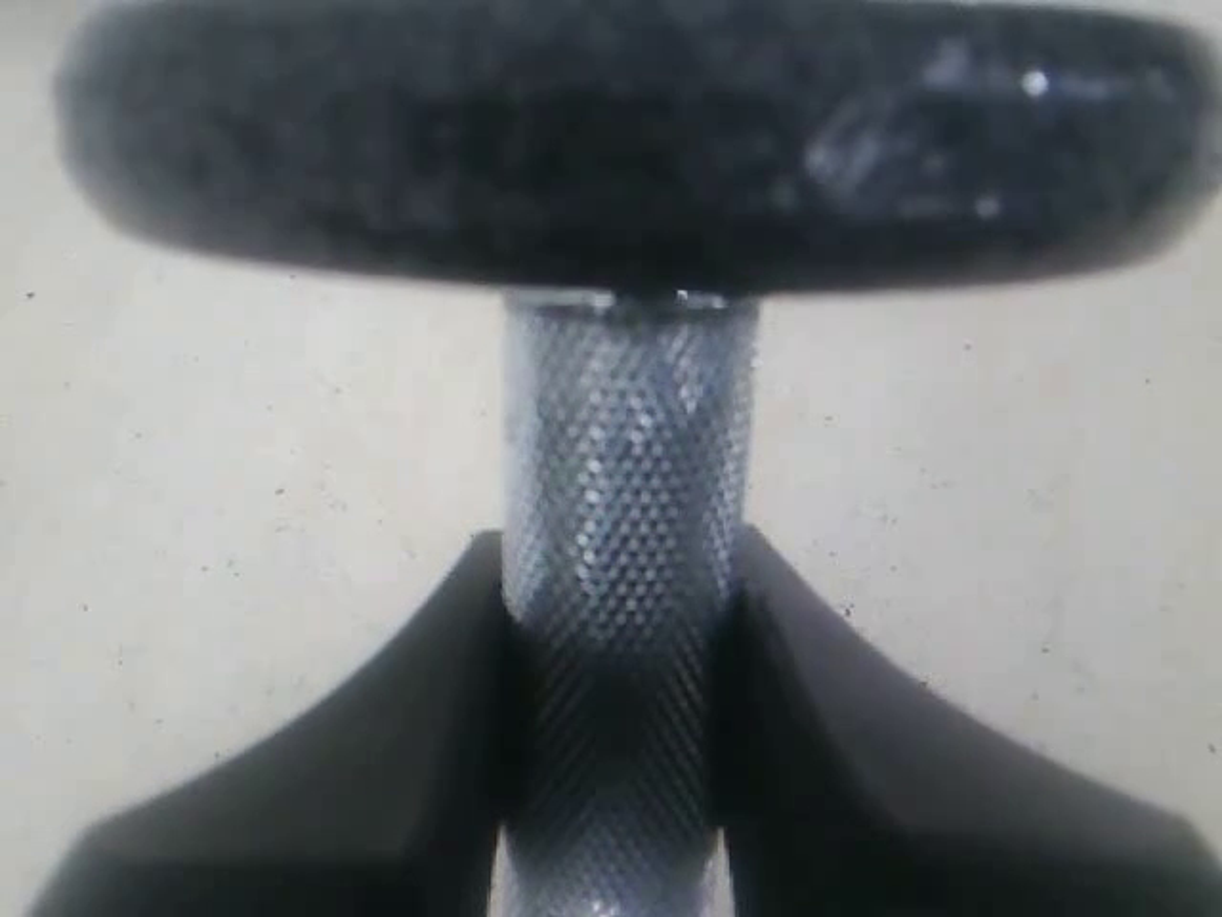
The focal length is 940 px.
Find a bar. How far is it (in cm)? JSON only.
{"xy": [627, 497], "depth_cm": 9.1}
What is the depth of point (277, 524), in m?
0.25
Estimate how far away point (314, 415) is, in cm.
25.8
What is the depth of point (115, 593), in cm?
25.2
